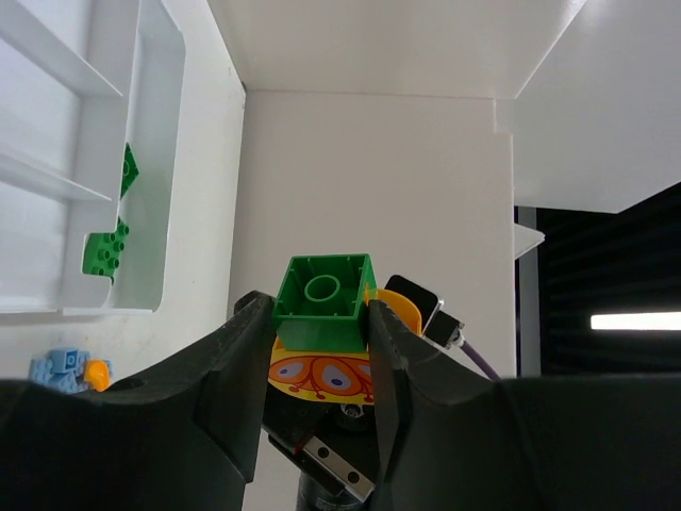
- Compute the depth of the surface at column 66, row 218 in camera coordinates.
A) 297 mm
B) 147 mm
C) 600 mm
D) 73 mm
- A) 297 mm
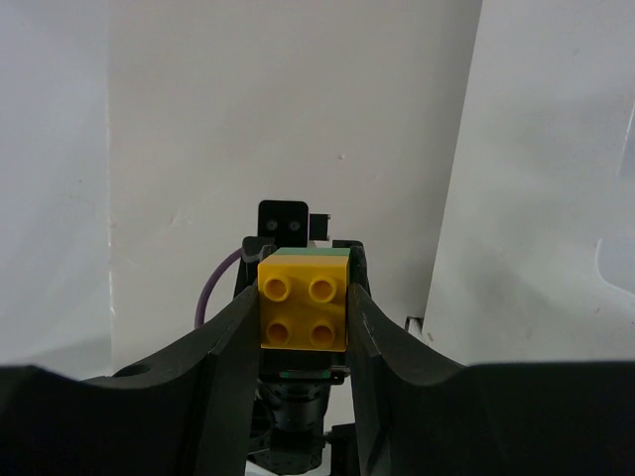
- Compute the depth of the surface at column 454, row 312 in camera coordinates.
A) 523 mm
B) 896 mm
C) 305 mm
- A) 523 mm
